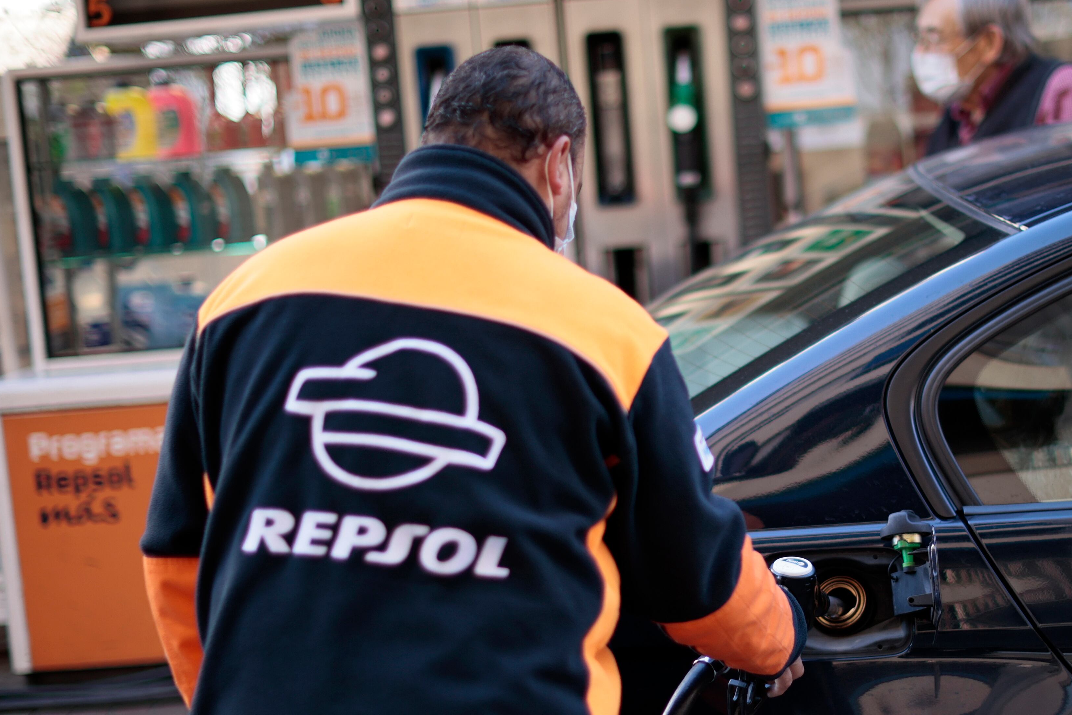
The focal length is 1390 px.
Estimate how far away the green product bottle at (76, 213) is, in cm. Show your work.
Opposite edges: (68, 181), (74, 256)
True size ≈ 27.4 cm
Size in the image = √((74 − 68)² + (256 − 181)²) = 75 px
Distance from the camera = focal length × true size / size in the image = 1390 × 27.4 / 75 = 507.8 cm
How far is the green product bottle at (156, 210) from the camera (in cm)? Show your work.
Opposite edges: (147, 178), (160, 252)
True size ≈ 27.3 cm
Size in the image = √((160 − 147)² + (252 − 178)²) = 75 px
Distance from the camera = focal length × true size / size in the image = 1390 × 27.3 / 75 = 506.0 cm
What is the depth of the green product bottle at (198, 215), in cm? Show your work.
Opposite edges: (188, 172), (204, 248)
True size ≈ 28.8 cm
Size in the image = √((204 − 188)² + (248 − 172)²) = 78 px
Distance from the camera = focal length × true size / size in the image = 1390 × 28.8 / 78 = 513.2 cm
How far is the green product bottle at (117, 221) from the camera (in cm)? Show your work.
Opposite edges: (107, 179), (125, 254)
True size ≈ 28.2 cm
Size in the image = √((125 − 107)² + (254 − 179)²) = 77 px
Distance from the camera = focal length × true size / size in the image = 1390 × 28.2 / 77 = 509.1 cm
